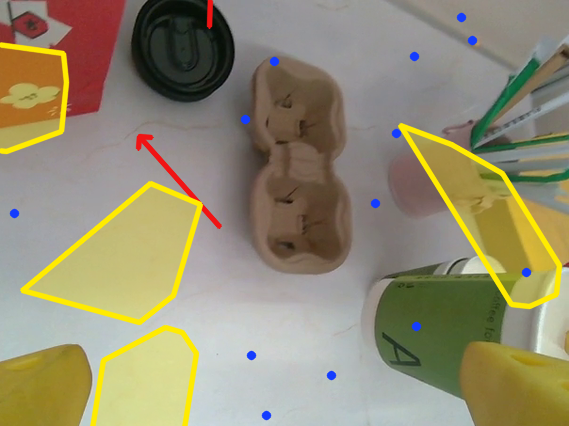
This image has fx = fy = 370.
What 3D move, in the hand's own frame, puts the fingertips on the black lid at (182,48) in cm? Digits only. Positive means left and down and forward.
[+8.5, -7.2, +31.8]
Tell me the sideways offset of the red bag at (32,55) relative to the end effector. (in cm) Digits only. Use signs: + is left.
+14.3
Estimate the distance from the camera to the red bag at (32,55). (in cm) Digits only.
21.8
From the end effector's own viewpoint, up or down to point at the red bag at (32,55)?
up
